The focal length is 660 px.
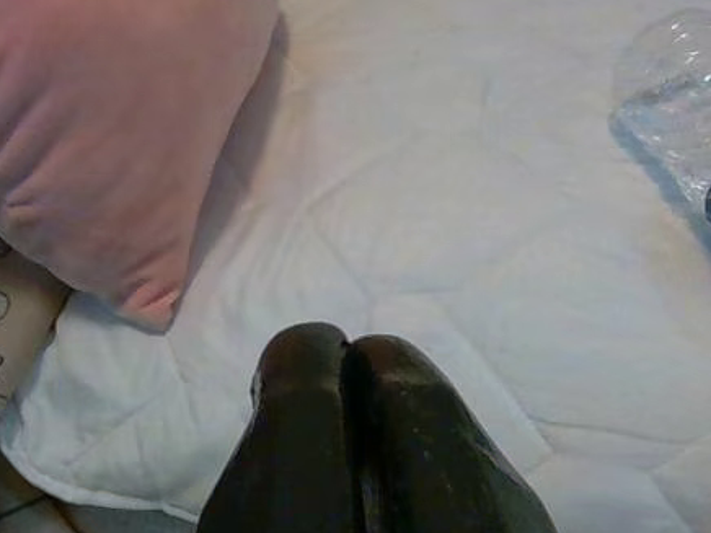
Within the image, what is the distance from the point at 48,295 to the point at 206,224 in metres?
0.111

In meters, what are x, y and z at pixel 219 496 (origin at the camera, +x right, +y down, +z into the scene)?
(-0.014, 0.023, 0.064)

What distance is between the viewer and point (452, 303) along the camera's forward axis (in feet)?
1.069

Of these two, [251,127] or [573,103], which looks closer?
[573,103]

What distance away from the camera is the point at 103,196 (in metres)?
0.352

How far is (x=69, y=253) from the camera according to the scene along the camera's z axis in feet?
1.154

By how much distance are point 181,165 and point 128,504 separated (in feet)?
0.658

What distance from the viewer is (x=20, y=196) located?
327mm

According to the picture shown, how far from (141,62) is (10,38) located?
73 mm

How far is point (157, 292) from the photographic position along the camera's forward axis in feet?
1.255

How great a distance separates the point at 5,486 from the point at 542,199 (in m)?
0.353

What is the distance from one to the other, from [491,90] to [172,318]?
0.247 metres

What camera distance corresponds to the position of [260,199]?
42.5cm

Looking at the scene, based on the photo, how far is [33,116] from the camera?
31.8 centimetres

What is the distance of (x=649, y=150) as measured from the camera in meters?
0.357

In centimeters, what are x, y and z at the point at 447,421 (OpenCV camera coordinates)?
(1.0, 1.6, 7.1)

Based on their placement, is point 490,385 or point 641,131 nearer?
point 490,385

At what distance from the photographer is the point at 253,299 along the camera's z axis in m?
0.368

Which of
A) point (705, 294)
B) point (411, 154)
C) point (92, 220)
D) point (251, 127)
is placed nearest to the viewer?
point (705, 294)

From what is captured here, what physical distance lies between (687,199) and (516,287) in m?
0.091

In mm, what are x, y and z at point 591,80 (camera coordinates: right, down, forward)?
(139, -110, 416)

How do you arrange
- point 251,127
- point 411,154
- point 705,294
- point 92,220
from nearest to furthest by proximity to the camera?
1. point 705,294
2. point 92,220
3. point 411,154
4. point 251,127

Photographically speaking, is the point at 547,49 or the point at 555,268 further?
the point at 547,49
